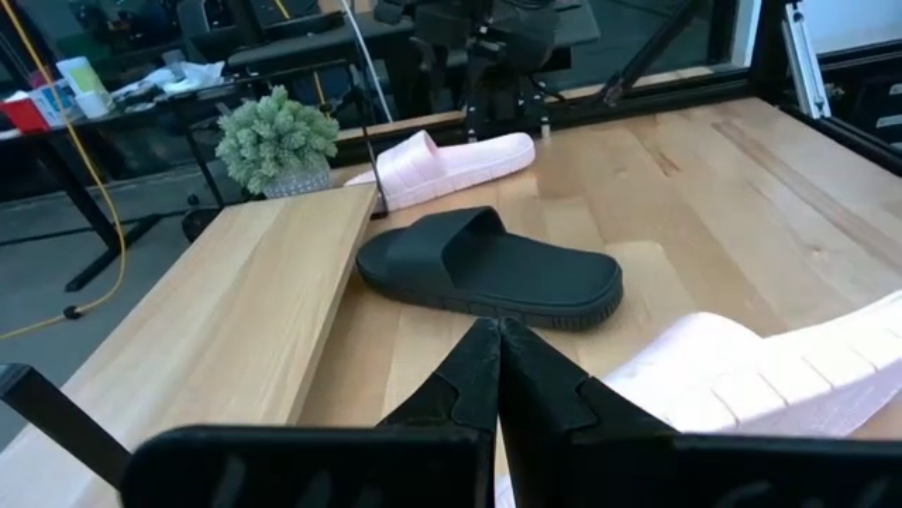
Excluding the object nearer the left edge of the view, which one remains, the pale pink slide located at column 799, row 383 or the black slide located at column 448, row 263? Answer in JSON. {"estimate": "the pale pink slide"}
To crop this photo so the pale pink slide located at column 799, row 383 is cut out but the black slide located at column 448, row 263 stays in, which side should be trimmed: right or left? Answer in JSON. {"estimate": "right"}
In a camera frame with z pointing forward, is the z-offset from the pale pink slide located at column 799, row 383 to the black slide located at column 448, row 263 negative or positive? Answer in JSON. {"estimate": "positive"}
